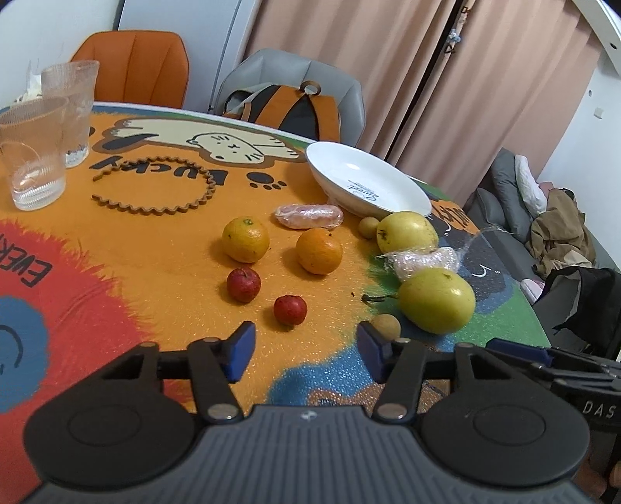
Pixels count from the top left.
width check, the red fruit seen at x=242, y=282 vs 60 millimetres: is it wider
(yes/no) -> no
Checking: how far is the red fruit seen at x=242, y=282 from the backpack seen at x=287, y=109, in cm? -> The direct distance between the red fruit seen at x=242, y=282 and the backpack seen at x=287, y=109 works out to 69.4 centimetres.
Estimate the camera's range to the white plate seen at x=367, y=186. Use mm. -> The white plate seen at x=367, y=186 lies at roughly 452 millimetres from the camera.
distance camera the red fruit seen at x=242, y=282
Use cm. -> The red fruit seen at x=242, y=282 appears at a camera distance of 20.6 centimetres.
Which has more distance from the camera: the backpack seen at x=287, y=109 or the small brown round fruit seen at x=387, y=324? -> Of the two, the small brown round fruit seen at x=387, y=324 and the backpack seen at x=287, y=109, the farther is the backpack.
